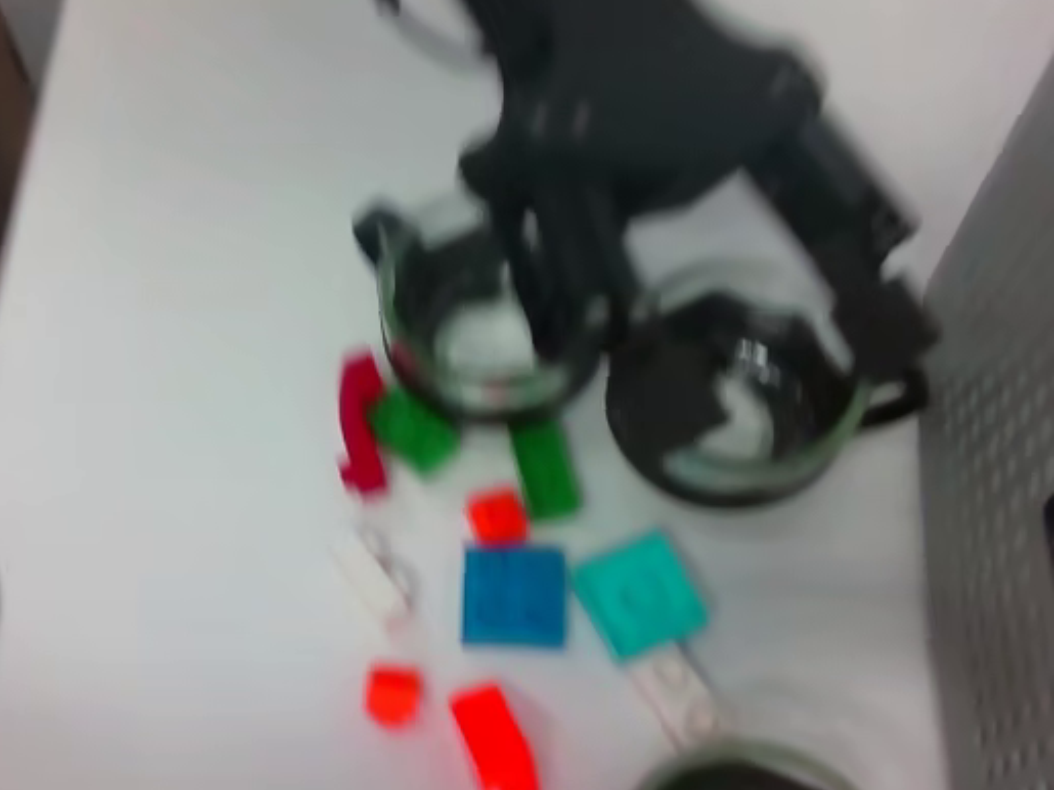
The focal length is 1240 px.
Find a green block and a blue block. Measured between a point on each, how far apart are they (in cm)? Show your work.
Green block: pixel (551, 490), depth ≈ 39.5 cm
Blue block: pixel (514, 588), depth ≈ 38.1 cm
Offset in the image plane ≈ 3.2 cm
Depth offset = 39.5 - 38.1 = 1.4 cm
Straight-line distance = √(offset in the image plane² + depth offset²) = √(3.2² + 1.4²) = 3.5 cm
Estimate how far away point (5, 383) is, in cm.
43.1
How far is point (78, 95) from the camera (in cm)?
49.1
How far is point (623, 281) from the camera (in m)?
0.264
